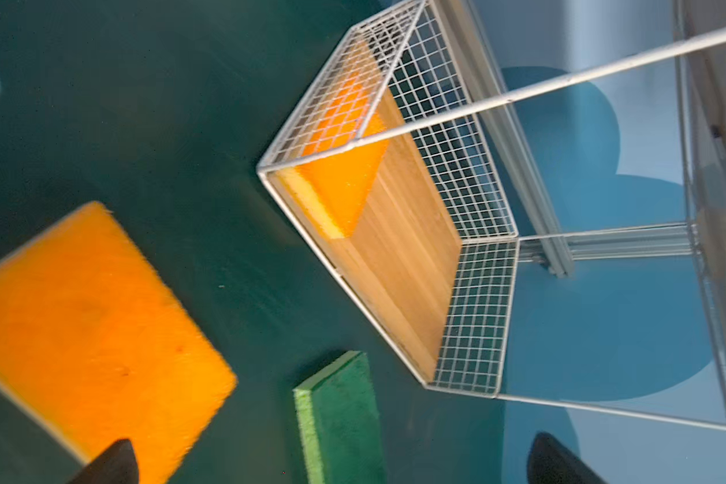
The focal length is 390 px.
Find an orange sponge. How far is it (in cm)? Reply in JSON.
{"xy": [69, 324], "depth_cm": 15.8}
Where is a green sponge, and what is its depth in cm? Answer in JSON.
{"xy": [335, 396], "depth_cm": 28.1}
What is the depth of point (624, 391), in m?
0.569
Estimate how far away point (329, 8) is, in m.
0.340
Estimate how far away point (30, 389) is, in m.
0.145
